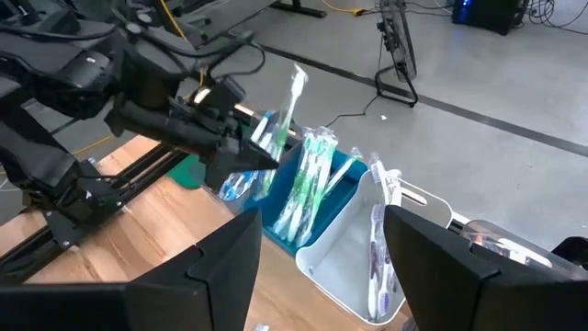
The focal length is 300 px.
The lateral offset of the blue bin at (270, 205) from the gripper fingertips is 6.2cm left.
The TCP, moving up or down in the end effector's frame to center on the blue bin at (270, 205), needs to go 18.9cm down.
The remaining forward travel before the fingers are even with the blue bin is 36.0cm.
